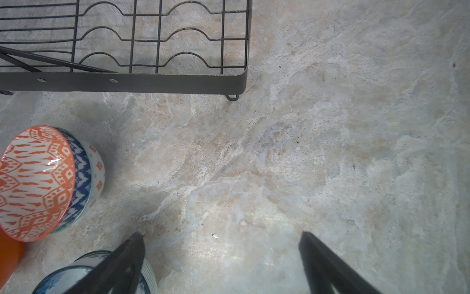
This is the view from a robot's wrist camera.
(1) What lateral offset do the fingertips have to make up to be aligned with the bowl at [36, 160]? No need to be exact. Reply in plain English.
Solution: The side offset from the fingertips to the bowl at [36, 160] works out to 20 centimeters left.
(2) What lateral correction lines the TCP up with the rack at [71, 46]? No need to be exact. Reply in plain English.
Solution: Compared with the fingertips, the rack at [71, 46] sits off to the side by 25 centimeters left.
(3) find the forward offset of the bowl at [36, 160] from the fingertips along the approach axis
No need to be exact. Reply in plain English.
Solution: Along the tool axis, the bowl at [36, 160] sits beyond the tool tip by 8 centimeters.
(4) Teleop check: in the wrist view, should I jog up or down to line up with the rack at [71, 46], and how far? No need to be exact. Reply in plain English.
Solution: In the wrist camera image, the vertical offset of the rack at [71, 46] from the gripper's pointing line is 11 centimeters up.
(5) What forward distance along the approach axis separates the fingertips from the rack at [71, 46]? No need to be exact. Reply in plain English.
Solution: Measured along the approach axis, the fingertips are short of the rack at [71, 46] by 24 centimeters.
